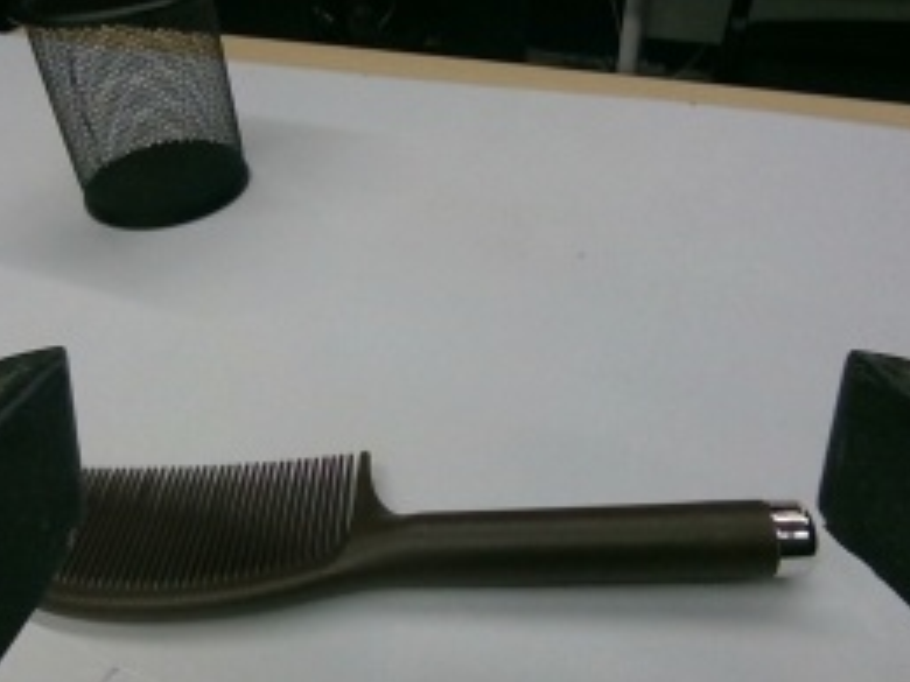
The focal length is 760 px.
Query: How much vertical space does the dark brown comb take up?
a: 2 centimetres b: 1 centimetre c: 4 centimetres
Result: a
